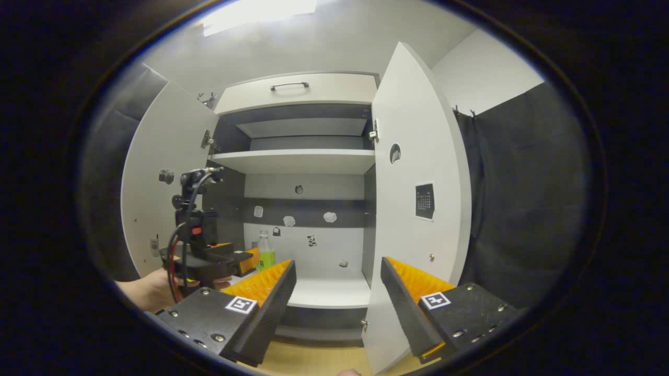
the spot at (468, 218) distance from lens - 11.3 cm
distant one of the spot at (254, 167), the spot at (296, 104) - the spot at (254, 167)
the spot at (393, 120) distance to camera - 26.5 cm
